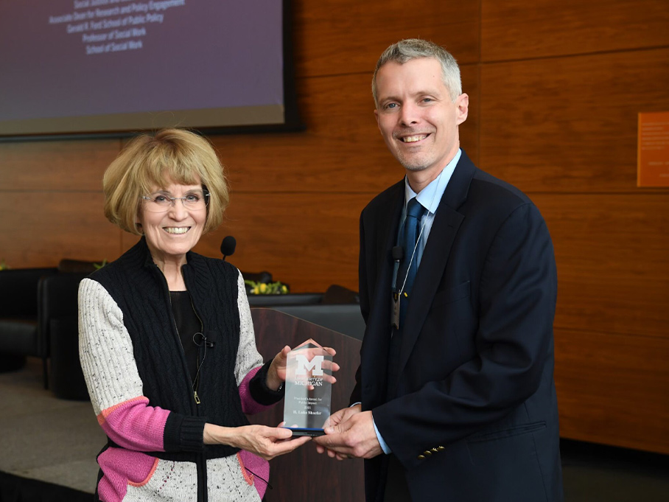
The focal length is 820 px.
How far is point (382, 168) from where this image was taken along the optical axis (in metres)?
5.44

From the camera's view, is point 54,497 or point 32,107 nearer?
point 54,497

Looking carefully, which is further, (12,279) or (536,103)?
(12,279)

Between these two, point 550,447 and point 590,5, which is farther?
point 590,5

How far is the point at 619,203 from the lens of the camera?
4.54 meters

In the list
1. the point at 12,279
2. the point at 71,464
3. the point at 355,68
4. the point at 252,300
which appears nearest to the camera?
the point at 252,300

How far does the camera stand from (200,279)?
1910 millimetres

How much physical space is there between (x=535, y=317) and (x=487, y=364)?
0.12 meters

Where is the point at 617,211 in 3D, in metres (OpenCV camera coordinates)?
(1.57, -0.22, 4.54)

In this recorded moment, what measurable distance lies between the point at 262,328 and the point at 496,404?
1.36 m

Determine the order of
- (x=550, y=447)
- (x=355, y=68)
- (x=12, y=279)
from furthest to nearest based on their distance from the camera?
(x=12, y=279) → (x=355, y=68) → (x=550, y=447)

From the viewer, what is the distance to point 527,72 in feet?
15.7

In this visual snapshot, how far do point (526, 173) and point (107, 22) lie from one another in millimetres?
3937

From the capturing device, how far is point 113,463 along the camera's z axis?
1.77 metres

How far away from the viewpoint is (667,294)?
4.44 m

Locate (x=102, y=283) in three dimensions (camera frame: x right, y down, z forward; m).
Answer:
(-0.51, 0.07, 1.78)

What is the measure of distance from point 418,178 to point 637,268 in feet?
10.4

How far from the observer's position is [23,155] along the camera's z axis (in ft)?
25.4

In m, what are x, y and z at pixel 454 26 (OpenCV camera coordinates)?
(0.74, -1.38, 5.05)

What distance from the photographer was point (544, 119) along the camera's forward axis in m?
4.74

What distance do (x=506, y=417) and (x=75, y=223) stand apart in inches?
253

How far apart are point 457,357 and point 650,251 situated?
3257mm

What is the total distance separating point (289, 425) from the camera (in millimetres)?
1786
